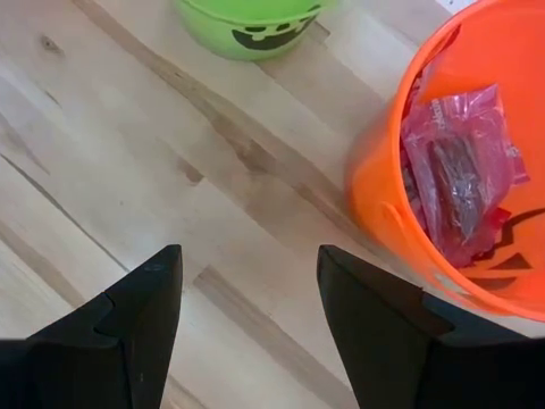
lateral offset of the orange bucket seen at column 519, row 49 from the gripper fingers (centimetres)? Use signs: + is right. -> +14.4
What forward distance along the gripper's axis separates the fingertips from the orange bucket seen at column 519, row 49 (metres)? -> 0.113
